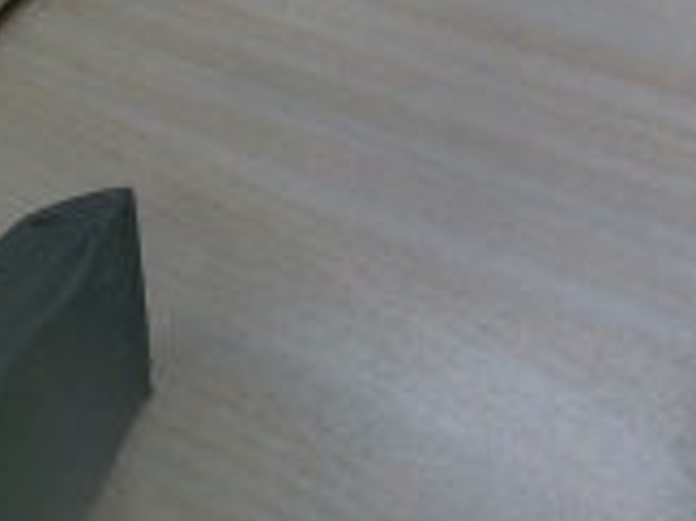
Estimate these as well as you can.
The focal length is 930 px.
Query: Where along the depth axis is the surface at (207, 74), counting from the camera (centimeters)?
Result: I'd say 13.3 centimeters.
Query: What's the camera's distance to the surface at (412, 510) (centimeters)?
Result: Somewhere near 10.7 centimeters.
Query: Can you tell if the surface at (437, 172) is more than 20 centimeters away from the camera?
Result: nope
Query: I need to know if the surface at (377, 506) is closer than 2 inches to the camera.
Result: nope
